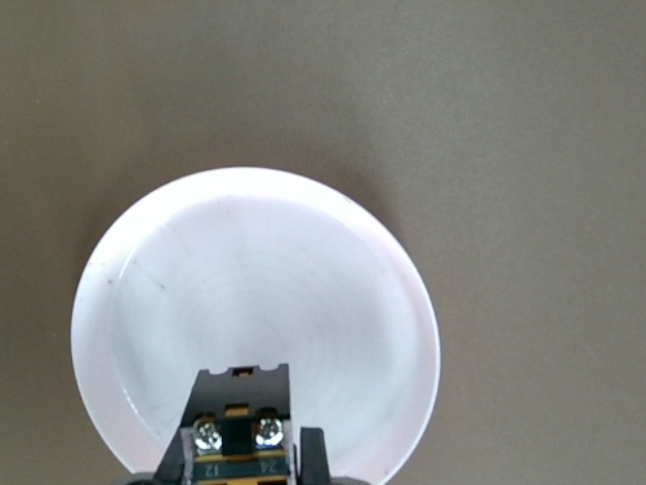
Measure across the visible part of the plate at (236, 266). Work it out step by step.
Real size ≈ 18.2 cm
Edge pixels: (74, 312), (438, 335)
Size in the image = √((438 - 74)² + (335 - 312)²) = 365 px
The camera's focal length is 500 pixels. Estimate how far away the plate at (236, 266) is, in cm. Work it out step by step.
Depth = focal length × real size / size in the image = 500 × 18.2 / 365 = 24.9 cm
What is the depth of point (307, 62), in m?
0.23
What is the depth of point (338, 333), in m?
0.25
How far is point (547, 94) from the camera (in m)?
0.22
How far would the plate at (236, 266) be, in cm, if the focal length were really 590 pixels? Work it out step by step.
Depth = focal length × real size / size in the image = 590 × 18.2 / 365 = 29.4 cm
